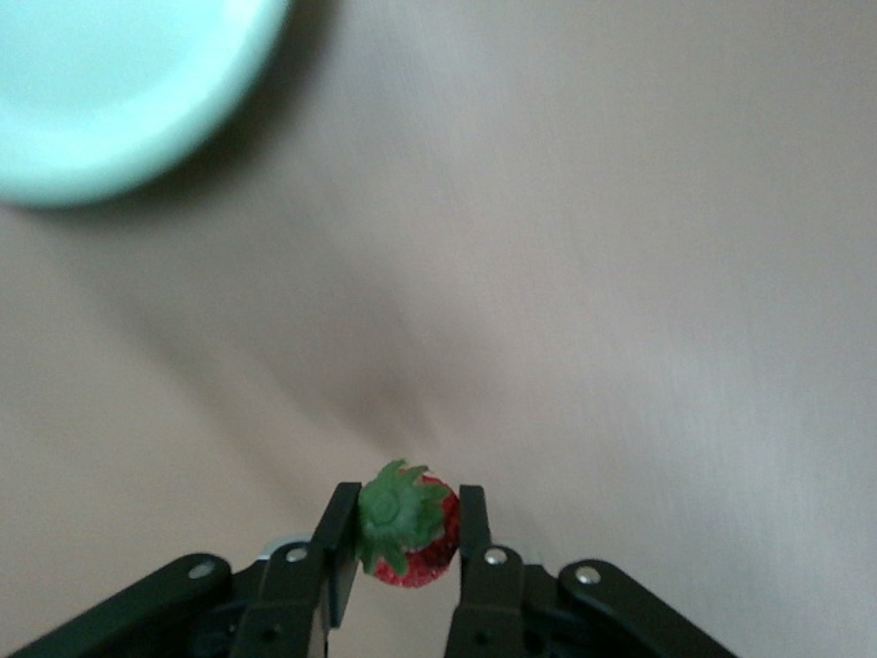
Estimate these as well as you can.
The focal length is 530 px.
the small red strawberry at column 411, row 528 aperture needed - 3 centimetres.
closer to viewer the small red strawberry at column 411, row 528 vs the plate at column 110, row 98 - The small red strawberry.
